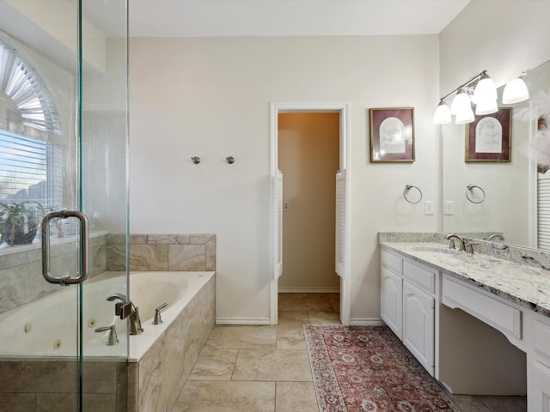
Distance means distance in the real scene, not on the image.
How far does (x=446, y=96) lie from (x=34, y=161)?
293 centimetres

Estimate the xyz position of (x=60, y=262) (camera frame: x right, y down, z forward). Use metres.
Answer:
(-0.80, 0.21, 1.05)

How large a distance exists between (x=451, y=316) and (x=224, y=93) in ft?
8.28

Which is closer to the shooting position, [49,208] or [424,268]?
[49,208]

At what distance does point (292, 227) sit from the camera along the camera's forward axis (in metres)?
3.68

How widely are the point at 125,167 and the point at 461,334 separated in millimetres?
2069

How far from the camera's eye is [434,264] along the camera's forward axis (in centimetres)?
171

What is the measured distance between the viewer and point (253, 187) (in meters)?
2.67

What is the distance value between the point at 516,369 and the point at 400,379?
66 cm

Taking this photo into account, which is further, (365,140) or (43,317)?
(365,140)

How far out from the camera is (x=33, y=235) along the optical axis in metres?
1.10

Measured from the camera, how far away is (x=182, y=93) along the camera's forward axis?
266 cm

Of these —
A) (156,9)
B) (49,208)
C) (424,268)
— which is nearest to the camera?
(49,208)

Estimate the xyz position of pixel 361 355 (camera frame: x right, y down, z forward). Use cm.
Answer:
(65, 113, 212)

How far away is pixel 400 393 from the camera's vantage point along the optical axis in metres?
1.70

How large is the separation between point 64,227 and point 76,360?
19.2 inches

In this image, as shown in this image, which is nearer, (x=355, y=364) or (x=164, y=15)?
(x=355, y=364)

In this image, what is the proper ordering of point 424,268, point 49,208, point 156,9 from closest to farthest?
point 49,208, point 424,268, point 156,9

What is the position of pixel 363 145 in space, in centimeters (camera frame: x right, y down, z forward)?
(83, -57, 265)

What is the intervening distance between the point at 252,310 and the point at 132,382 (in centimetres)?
153

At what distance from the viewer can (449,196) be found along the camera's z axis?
8.13 ft

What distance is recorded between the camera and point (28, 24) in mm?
1615

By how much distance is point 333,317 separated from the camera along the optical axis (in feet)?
9.29
